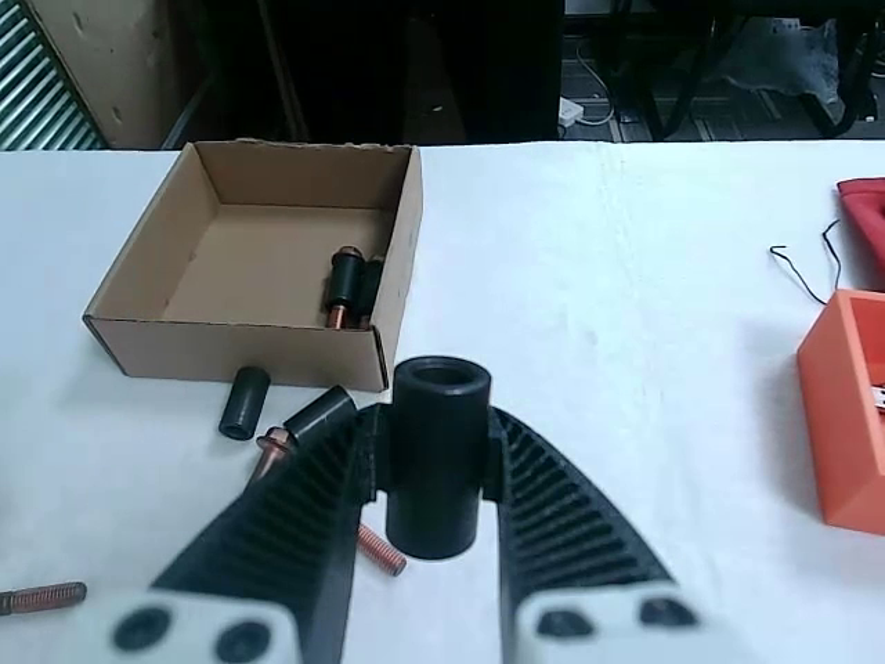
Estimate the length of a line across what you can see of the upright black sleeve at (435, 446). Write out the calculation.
True size: about 4.6 cm
Edge pixels: (430, 355), (442, 559)
Size in the image = sqrt((442 - 430)^2 + (559 - 355)^2) = 204 px
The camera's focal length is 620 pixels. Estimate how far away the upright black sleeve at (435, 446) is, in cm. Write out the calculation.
Depth = focal length * true size / size in the image = 620 * 4.6 / 204 = 14.0 cm
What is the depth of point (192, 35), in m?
1.320
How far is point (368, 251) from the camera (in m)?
0.399
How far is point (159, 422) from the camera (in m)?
0.325
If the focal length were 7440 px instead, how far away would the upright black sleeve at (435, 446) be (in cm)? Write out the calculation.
Depth = focal length * true size / size in the image = 7440 * 4.6 / 204 = 167.8 cm
